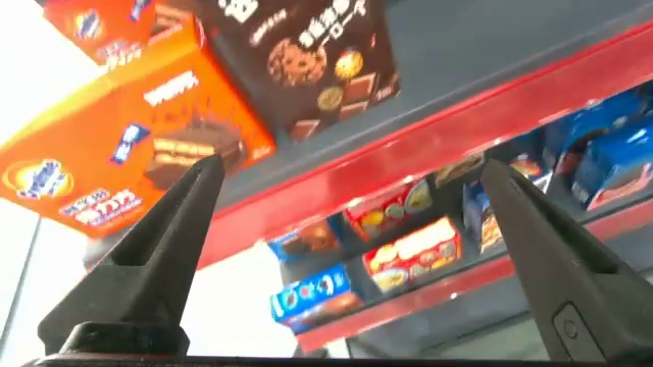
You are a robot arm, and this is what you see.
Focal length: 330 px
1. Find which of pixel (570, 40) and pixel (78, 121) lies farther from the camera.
pixel (570, 40)
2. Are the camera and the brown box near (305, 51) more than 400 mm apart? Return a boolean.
false
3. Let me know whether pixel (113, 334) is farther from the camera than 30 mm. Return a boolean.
true
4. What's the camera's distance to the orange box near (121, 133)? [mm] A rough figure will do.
203 mm
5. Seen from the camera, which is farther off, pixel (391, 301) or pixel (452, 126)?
pixel (391, 301)
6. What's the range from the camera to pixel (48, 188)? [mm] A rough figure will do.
222 mm
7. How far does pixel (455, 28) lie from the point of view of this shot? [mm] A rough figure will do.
268 mm
